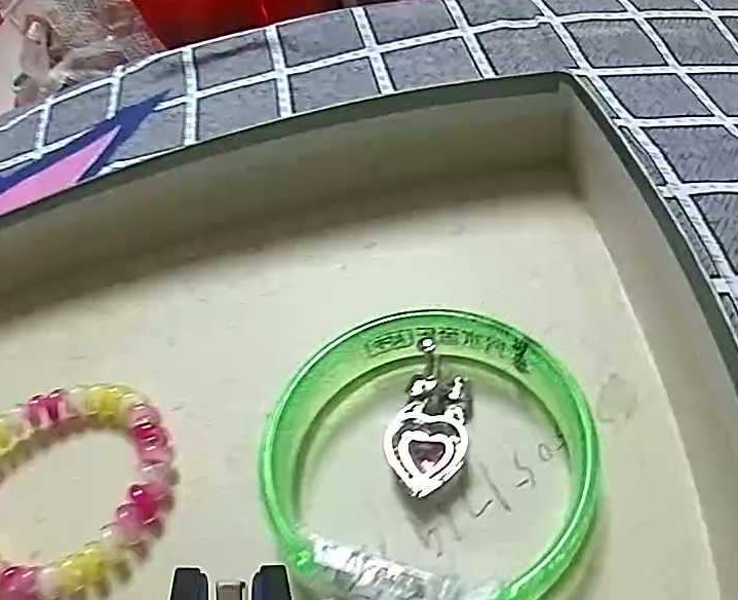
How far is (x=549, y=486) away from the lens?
0.136 meters

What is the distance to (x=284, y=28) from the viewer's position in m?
0.292

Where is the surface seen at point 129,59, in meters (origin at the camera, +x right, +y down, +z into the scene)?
(-0.249, -0.282, 0.642)

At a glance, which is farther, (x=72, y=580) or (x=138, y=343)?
(x=138, y=343)

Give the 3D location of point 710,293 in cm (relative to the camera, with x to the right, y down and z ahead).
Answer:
(7.5, -0.5, 12.3)

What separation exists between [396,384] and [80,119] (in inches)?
9.22

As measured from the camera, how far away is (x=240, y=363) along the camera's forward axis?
0.170 m

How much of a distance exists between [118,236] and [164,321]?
3.6 centimetres

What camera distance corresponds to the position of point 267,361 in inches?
6.67

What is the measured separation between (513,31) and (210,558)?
0.809 feet

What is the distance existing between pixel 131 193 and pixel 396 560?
136 mm

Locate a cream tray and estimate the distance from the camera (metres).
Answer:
[139, 304], 0.193 metres

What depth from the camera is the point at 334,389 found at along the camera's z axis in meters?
0.151

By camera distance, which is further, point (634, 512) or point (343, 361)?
point (343, 361)

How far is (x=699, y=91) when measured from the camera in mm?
224

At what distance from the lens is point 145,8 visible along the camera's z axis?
58.6 centimetres

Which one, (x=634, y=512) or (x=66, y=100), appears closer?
(x=634, y=512)

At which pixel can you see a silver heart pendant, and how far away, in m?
(424, 442), 0.140 m

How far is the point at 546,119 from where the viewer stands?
183 millimetres
